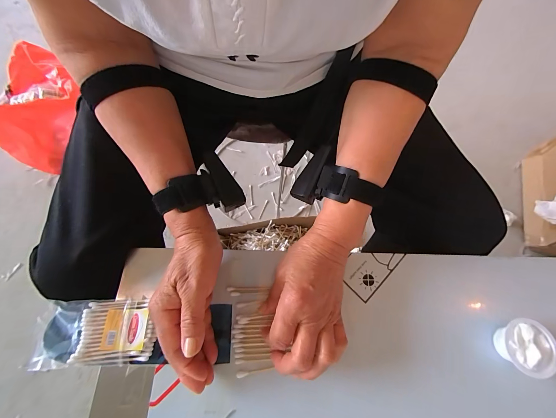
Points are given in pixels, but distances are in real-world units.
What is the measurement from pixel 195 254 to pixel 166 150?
10.5 centimetres

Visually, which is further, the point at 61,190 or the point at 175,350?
the point at 61,190

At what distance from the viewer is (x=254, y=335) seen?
290 millimetres

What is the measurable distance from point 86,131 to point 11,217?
0.768m

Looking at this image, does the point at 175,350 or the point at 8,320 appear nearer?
the point at 175,350

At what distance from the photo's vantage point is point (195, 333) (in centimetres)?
22.8

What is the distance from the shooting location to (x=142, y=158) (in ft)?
0.841

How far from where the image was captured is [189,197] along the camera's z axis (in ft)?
0.868

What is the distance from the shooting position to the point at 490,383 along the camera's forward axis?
0.285 meters

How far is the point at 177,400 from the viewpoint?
0.885ft

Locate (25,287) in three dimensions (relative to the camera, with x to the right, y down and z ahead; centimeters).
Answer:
(-71.0, 22.1, 73.9)

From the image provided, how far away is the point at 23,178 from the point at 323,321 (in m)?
1.026

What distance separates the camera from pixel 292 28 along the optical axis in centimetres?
18.3

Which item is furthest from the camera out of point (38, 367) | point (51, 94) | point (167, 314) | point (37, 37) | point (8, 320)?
point (37, 37)

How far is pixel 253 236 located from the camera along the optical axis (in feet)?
2.457

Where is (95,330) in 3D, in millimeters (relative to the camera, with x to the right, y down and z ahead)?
(-193, 128, 278)

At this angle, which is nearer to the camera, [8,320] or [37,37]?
[8,320]

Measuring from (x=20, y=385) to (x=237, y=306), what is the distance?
76.9cm

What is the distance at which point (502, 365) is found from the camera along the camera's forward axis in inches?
11.50

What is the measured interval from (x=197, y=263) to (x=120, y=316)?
0.407 ft

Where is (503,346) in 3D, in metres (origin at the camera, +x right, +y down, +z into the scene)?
(0.237, 0.144, 0.276)

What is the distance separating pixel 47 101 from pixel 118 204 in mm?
695

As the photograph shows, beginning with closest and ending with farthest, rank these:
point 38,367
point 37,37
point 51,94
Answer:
point 38,367
point 51,94
point 37,37
